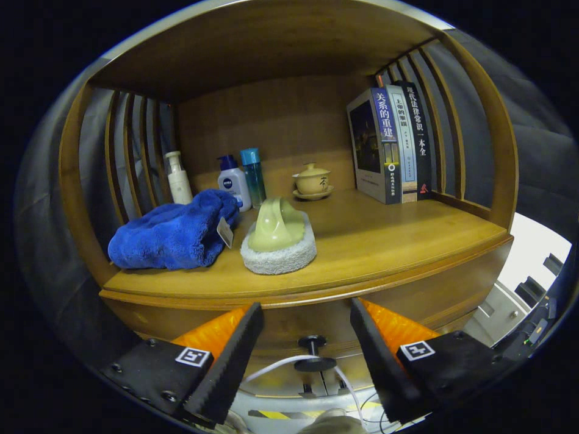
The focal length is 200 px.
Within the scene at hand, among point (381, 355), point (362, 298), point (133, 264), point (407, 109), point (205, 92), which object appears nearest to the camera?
point (381, 355)

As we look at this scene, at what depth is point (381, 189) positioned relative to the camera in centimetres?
33.1

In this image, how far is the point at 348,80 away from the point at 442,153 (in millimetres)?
339

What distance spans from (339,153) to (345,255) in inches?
14.03

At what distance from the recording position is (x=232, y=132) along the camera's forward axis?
44.1cm

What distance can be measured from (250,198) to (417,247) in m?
0.340

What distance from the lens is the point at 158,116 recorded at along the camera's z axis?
331 millimetres

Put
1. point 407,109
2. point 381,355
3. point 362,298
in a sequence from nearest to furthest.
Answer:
point 381,355 < point 362,298 < point 407,109

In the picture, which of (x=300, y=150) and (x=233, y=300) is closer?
(x=233, y=300)

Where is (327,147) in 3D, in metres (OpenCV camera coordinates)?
(0.089, -0.197, 0.455)

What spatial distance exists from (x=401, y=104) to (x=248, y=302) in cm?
39.9

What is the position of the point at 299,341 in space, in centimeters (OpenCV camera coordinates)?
(0.7, 13.8, 15.9)

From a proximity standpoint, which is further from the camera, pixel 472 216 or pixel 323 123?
pixel 323 123

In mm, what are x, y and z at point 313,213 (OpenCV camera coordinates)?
(41, -7, 337)

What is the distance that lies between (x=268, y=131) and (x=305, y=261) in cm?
39.2

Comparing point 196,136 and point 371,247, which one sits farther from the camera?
point 196,136

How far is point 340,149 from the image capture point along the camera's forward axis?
45.6 centimetres

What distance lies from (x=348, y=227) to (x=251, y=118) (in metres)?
0.384

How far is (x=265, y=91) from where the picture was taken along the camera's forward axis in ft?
1.329

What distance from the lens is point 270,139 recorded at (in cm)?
44.9

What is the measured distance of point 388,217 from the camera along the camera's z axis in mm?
263

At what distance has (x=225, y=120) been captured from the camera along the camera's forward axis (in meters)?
0.429

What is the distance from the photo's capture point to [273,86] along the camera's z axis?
0.400 m
